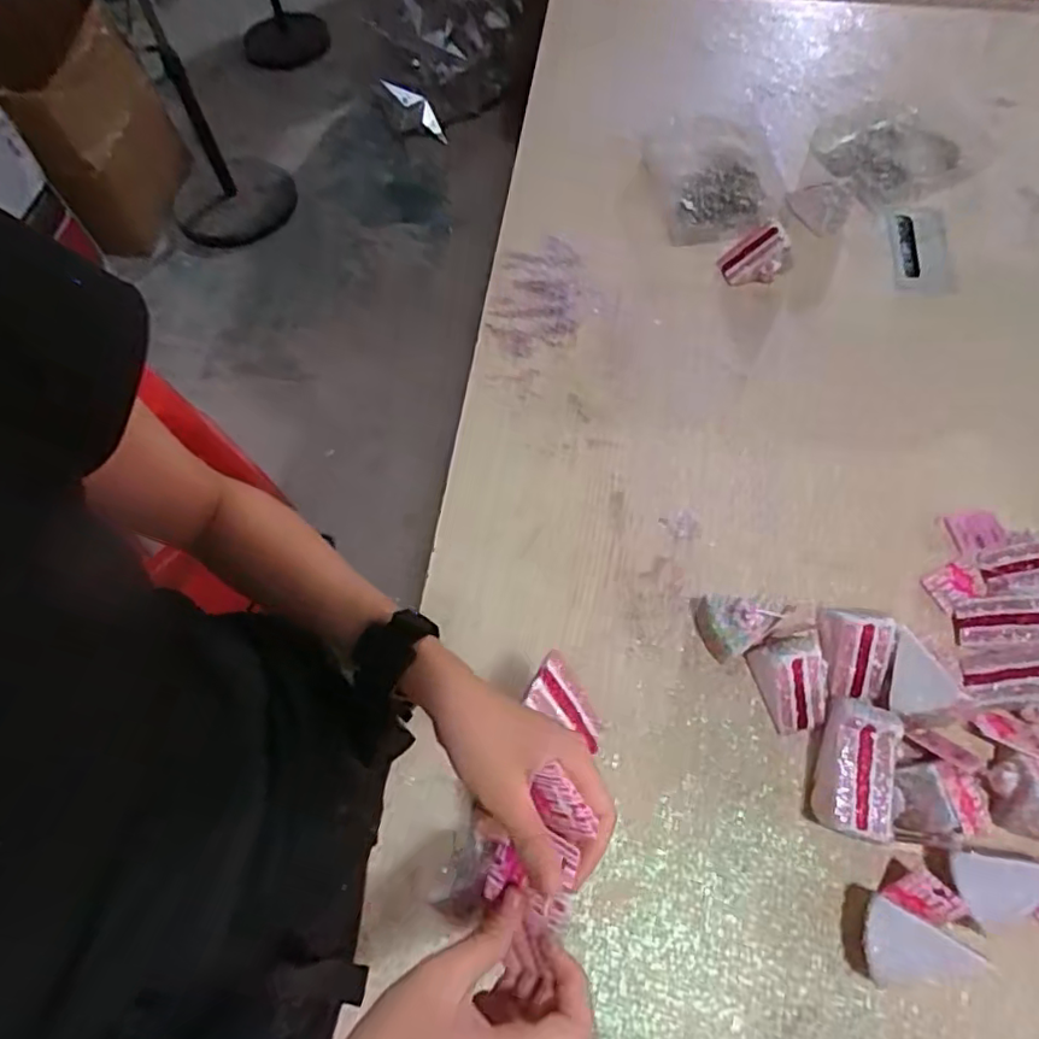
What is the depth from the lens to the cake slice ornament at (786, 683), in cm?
63.5
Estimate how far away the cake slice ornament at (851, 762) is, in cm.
60.5
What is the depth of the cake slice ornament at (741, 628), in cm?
66.1
